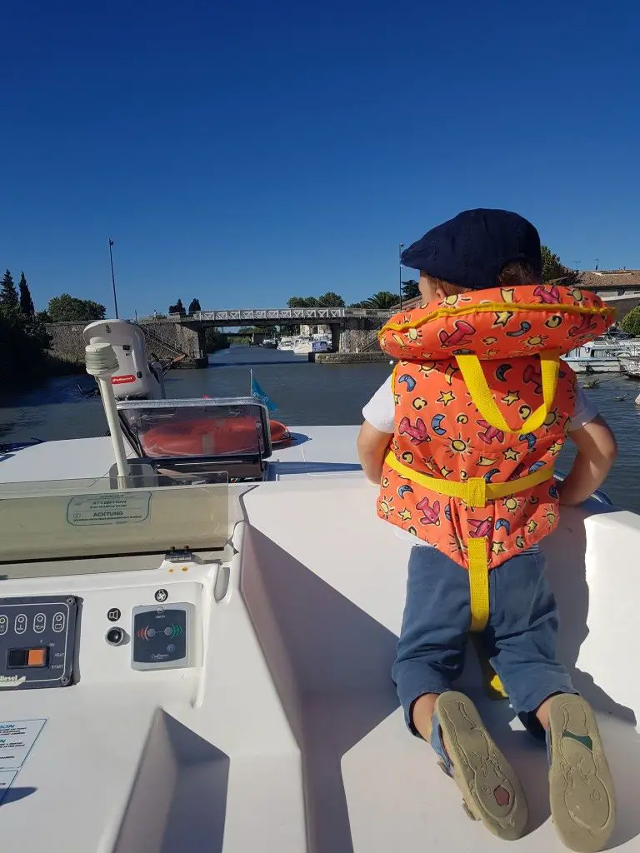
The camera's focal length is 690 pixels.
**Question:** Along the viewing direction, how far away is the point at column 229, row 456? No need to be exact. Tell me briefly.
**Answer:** About 2.5 m from the camera.

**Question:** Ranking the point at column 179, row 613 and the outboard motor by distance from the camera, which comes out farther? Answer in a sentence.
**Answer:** That's the outboard motor.

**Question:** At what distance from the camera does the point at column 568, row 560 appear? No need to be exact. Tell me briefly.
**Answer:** About 1.6 m.

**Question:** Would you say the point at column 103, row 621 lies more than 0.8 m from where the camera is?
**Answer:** yep

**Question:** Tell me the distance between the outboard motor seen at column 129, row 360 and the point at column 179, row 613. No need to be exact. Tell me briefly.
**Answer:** Approximately 2.4 m.

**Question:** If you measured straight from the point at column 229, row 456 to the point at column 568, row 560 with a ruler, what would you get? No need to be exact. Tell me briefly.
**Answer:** Straight line: 1.3 m.

